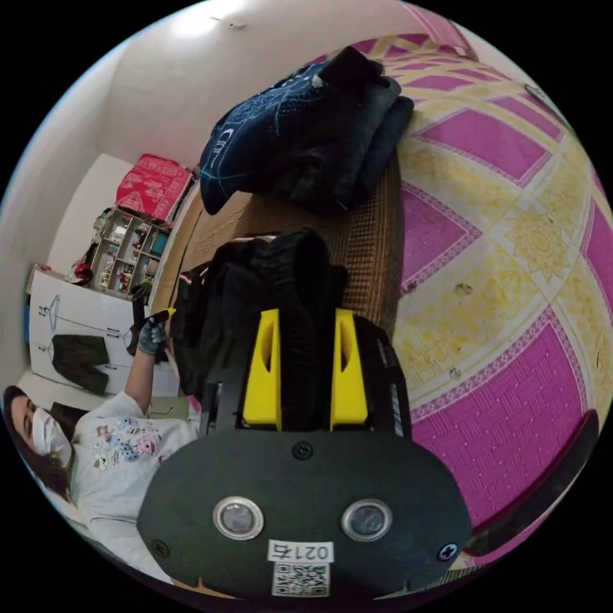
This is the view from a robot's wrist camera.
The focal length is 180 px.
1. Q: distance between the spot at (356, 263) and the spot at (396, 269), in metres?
0.045 metres
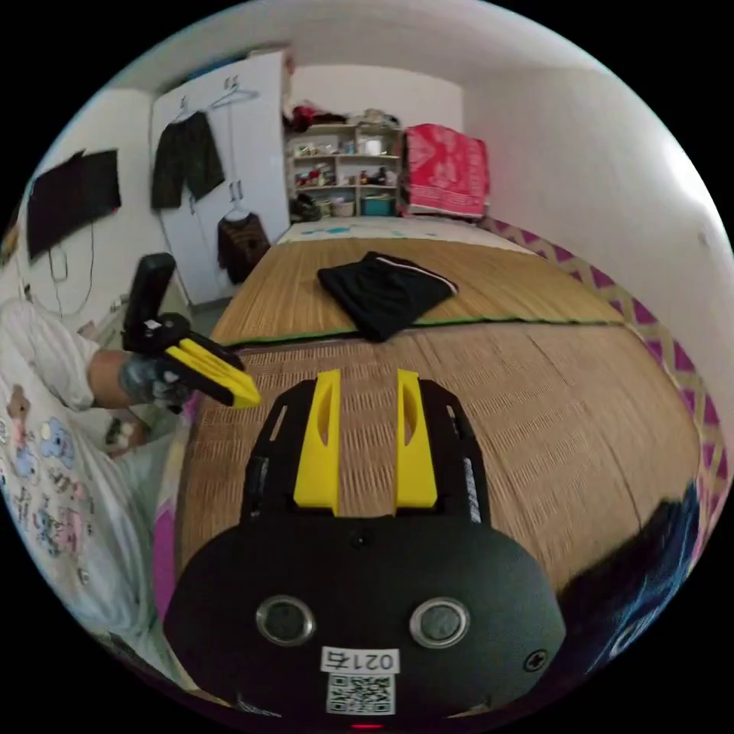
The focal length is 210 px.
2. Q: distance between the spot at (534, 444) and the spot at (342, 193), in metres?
2.799 metres
